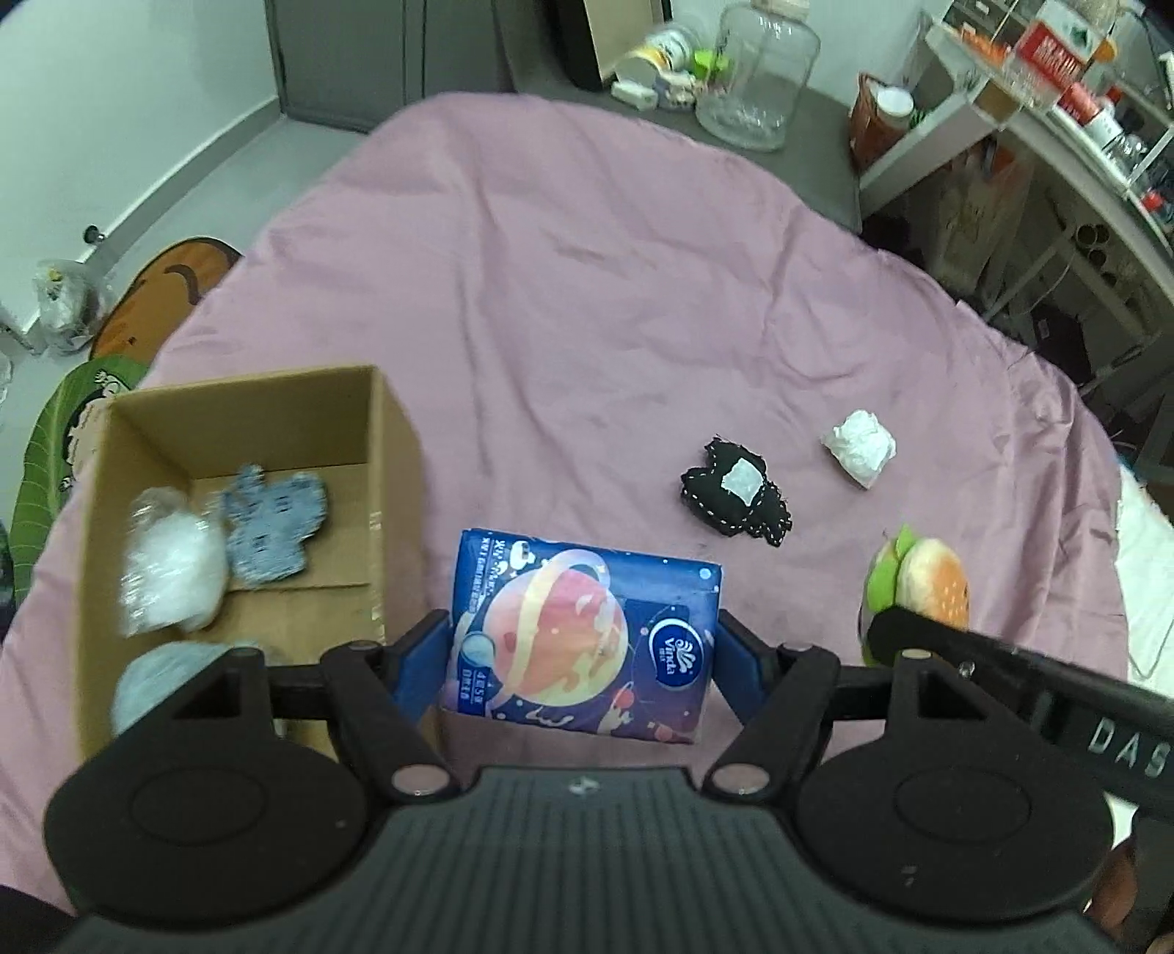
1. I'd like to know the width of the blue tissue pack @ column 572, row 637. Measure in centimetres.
Approx. 4.7cm
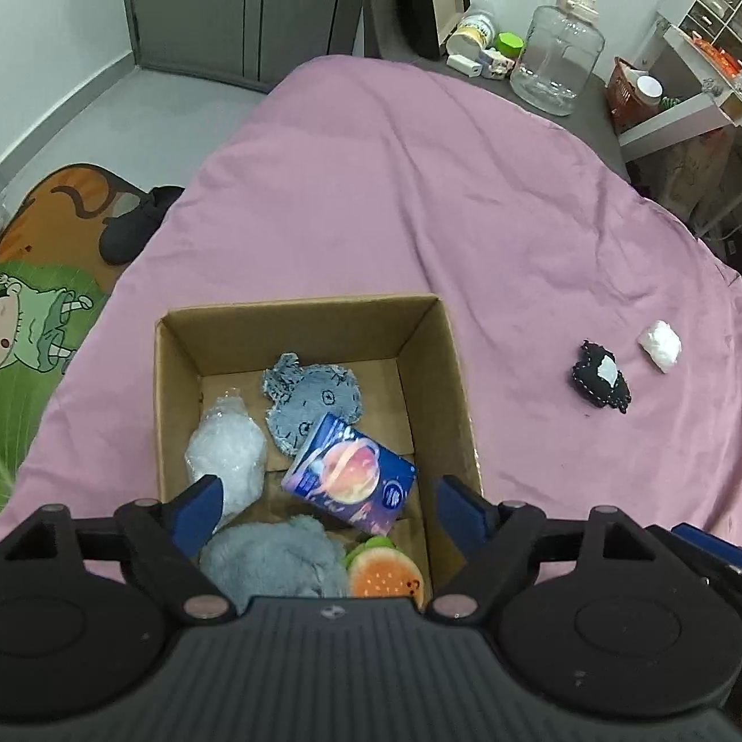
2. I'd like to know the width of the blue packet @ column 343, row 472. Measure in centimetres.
Approx. 5.0cm
